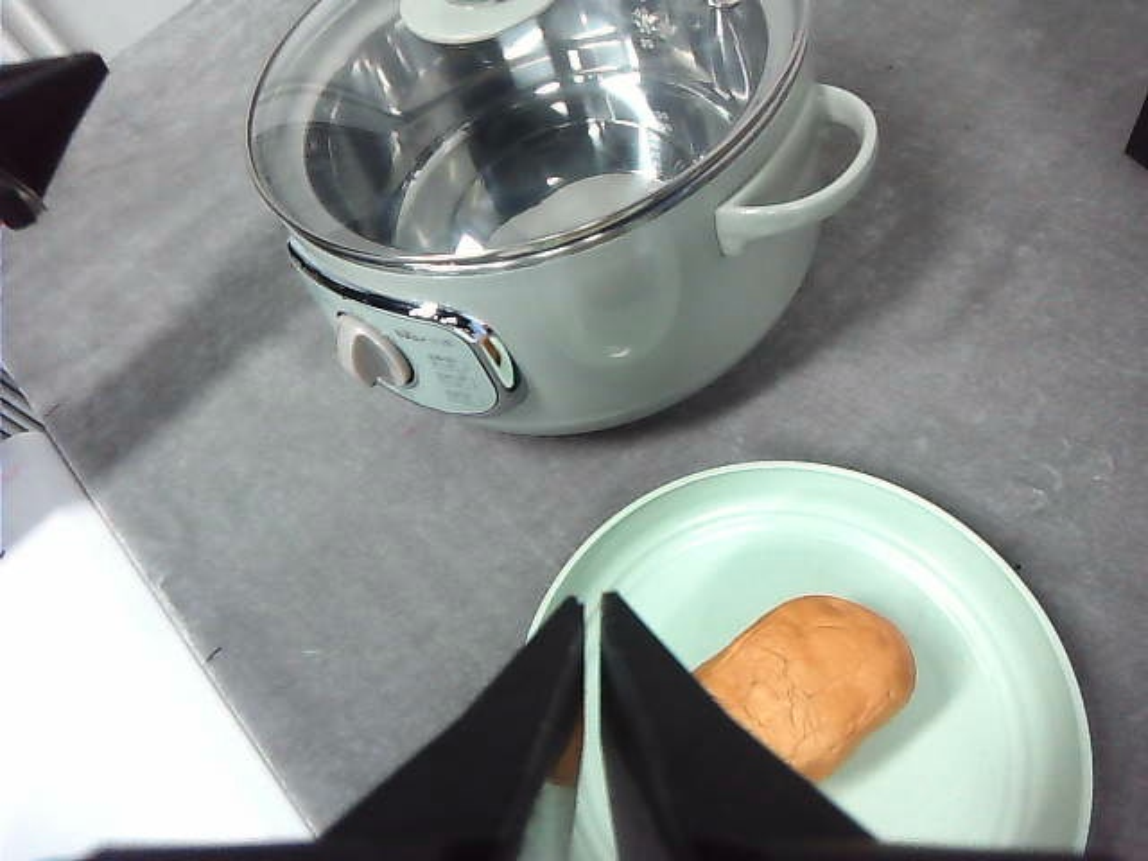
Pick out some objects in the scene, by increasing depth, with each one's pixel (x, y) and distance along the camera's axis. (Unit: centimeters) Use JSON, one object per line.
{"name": "brown bread roll", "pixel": [813, 677], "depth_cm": 26.1}
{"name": "light green plate", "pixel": [991, 747], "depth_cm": 28.9}
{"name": "glass pot lid", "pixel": [574, 122], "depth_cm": 44.8}

